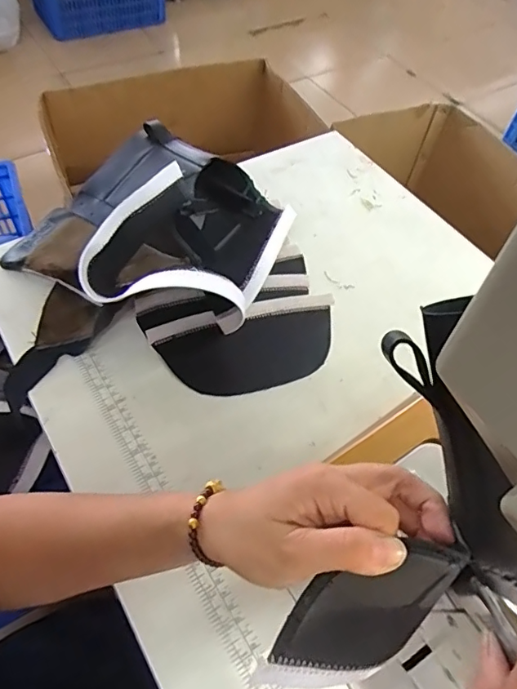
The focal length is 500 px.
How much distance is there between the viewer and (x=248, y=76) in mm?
1086

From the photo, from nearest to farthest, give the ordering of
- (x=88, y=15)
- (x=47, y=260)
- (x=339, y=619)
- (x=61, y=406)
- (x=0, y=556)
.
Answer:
(x=339, y=619) → (x=0, y=556) → (x=61, y=406) → (x=47, y=260) → (x=88, y=15)

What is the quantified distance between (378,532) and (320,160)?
1.864 ft

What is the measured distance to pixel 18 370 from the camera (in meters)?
0.470

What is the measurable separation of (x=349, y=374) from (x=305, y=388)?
4.9 cm

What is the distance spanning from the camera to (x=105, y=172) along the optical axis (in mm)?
553

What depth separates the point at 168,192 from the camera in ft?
1.479

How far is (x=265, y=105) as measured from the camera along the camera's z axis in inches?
44.67

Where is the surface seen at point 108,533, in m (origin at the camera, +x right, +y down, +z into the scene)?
(-0.088, 0.110, 0.293)

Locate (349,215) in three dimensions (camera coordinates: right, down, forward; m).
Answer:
(0.116, -0.166, 0.640)

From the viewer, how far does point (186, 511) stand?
0.280 m

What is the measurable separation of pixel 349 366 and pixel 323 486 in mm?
263

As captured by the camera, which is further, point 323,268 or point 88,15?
point 88,15

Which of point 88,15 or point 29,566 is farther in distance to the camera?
point 88,15

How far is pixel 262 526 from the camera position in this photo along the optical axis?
24.7cm

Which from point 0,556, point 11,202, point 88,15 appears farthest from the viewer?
point 88,15

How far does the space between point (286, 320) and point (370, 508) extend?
292mm

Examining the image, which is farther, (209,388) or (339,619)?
(209,388)

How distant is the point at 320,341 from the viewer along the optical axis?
1.687ft

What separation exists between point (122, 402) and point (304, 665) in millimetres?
280

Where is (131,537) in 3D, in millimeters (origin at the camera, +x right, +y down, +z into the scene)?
(-73, 111, 289)

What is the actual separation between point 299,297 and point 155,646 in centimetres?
33.7

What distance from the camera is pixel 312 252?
589mm
